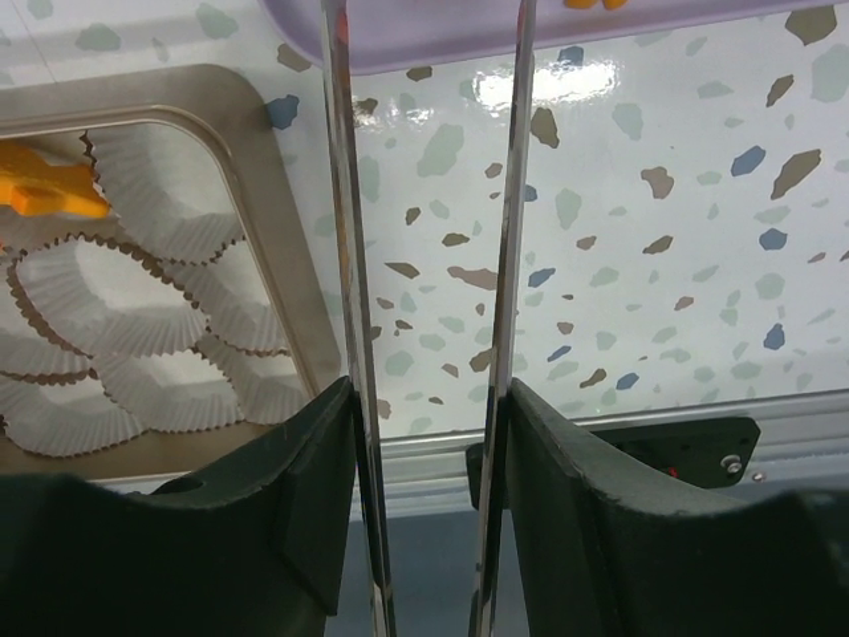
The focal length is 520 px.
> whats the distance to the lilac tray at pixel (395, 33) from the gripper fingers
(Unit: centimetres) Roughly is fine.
14 centimetres
